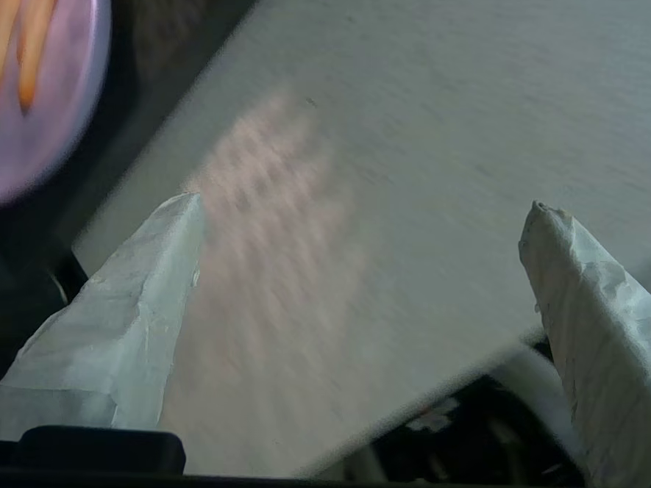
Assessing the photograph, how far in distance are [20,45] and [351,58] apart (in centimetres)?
19.4

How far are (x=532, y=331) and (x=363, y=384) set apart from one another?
4.05 inches

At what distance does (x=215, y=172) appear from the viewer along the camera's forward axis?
30.9 centimetres

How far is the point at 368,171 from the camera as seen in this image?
27.4 cm

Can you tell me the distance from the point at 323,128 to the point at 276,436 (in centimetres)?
20.4

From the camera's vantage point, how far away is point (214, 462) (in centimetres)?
33.7

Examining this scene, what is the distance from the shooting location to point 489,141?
249 mm

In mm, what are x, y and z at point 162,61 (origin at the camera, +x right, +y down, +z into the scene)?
(-93, -104, 266)

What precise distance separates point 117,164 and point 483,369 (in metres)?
0.257

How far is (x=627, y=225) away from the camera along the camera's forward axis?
0.764 feet

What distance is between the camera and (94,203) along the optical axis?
31.7cm

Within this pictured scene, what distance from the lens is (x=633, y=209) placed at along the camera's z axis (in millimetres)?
231

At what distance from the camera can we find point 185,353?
0.335 meters

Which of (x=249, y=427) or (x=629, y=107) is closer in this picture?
(x=629, y=107)

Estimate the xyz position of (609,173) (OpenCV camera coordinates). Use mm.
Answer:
(140, -35, 232)

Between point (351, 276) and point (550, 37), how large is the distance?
164 mm

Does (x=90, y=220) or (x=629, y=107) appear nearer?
(x=629, y=107)

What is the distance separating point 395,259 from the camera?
10.85 inches

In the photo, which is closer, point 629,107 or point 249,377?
point 629,107

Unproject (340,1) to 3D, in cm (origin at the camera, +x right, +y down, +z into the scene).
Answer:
(0.8, -13.7, 26.6)

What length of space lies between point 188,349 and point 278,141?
16.0cm
